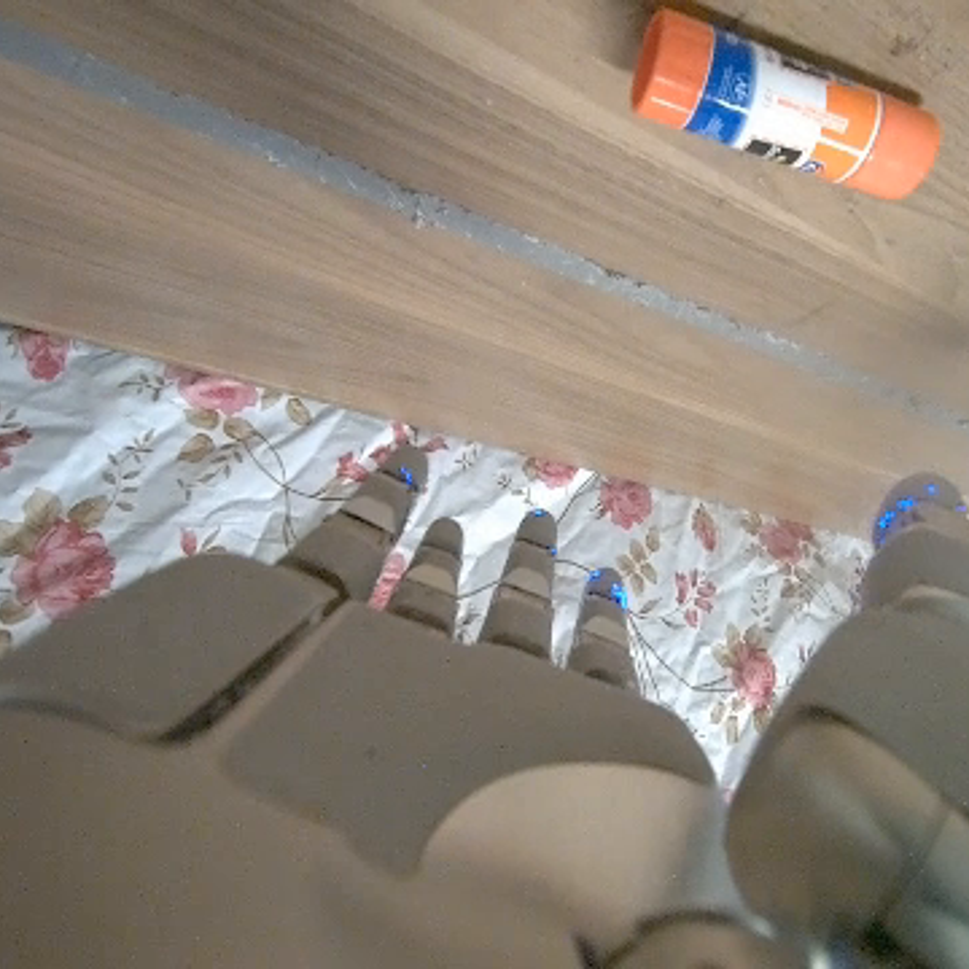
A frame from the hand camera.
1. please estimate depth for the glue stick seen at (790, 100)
Approximately 18.9 cm.
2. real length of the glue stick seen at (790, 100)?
Approximately 10.7 cm.
